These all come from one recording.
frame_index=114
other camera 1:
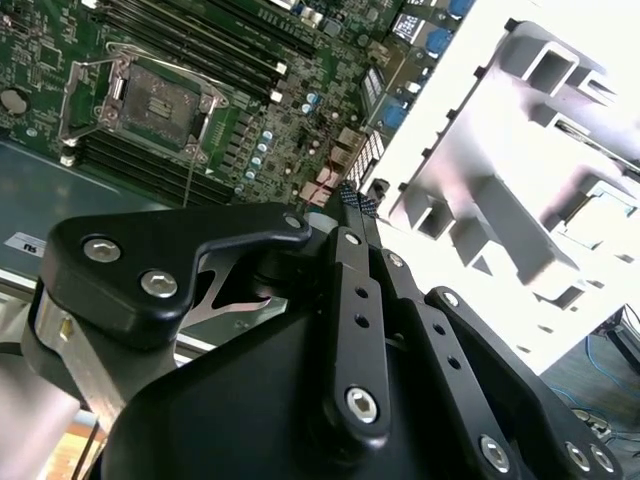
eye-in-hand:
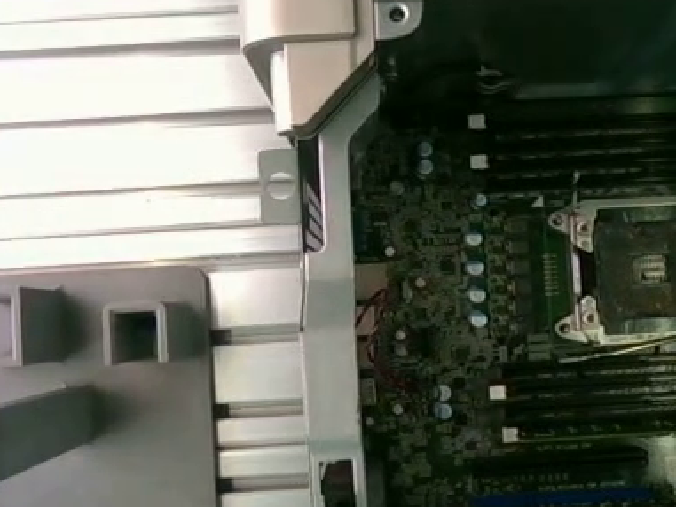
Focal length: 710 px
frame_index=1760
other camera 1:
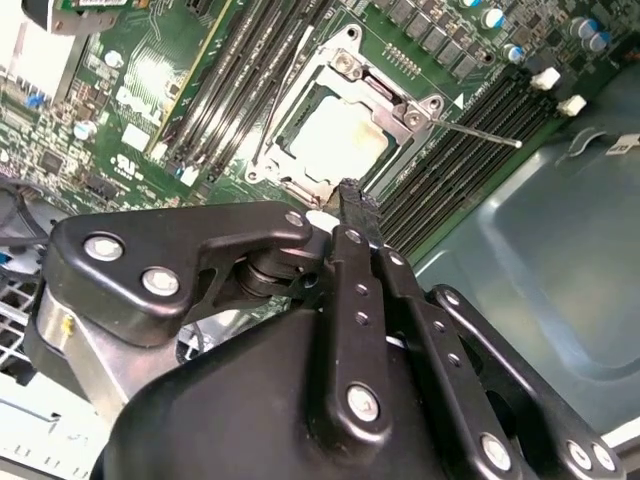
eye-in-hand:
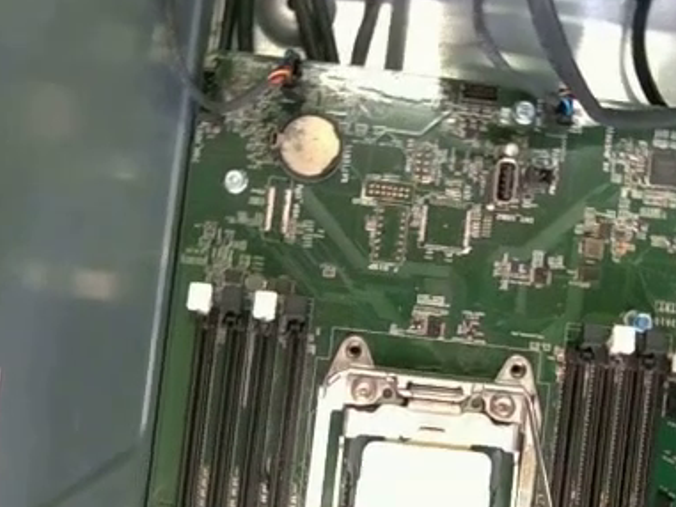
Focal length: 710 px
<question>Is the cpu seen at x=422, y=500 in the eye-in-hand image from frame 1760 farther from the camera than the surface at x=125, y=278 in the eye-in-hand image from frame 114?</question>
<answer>no</answer>
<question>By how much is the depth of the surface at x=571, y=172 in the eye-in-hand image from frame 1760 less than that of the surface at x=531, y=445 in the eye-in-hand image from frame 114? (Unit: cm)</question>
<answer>11.0</answer>
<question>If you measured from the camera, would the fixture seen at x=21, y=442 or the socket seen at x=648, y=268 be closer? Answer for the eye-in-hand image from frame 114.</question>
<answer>fixture</answer>
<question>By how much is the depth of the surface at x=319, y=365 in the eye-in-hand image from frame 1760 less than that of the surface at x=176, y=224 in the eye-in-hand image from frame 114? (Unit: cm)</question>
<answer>15.4</answer>
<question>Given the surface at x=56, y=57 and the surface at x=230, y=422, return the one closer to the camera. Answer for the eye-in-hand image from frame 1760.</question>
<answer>surface at x=56, y=57</answer>
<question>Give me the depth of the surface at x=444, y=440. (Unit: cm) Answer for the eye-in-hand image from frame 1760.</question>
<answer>22.8</answer>
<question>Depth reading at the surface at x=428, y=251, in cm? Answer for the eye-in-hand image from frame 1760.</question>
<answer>23.8</answer>
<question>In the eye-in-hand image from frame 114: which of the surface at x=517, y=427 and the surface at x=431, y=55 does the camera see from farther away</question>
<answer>surface at x=517, y=427</answer>
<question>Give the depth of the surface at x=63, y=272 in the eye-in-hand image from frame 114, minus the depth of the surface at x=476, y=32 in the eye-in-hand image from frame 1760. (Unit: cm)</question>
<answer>13.3</answer>
